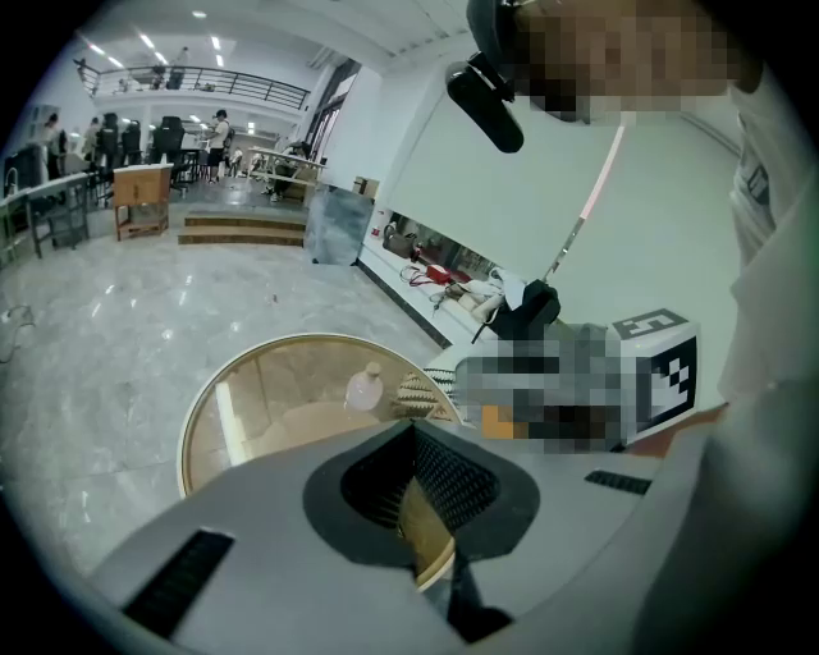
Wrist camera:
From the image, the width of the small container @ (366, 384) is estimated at 8 cm.
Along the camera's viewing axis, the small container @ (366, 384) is 38 cm out.
